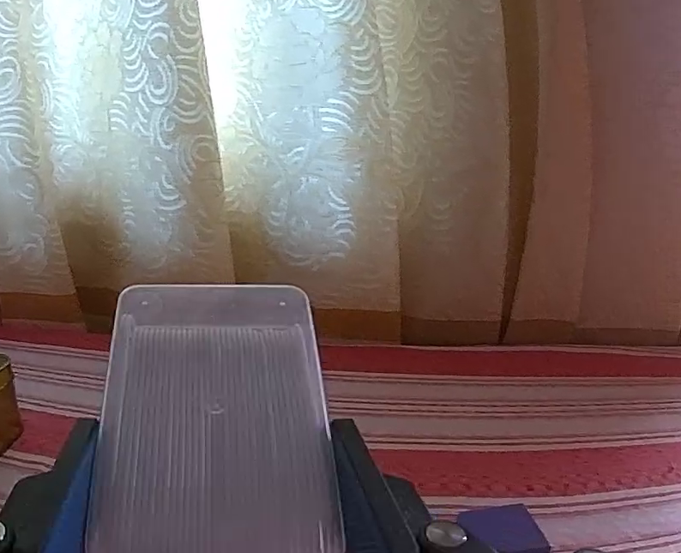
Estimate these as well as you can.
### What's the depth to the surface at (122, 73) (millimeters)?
412 mm.

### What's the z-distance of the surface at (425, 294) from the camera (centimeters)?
50.4 cm.

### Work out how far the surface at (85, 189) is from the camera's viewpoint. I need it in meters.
0.479 m.

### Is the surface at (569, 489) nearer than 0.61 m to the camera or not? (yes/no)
Yes.

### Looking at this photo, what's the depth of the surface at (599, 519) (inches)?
10.3 in.

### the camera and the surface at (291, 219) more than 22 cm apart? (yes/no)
Yes.

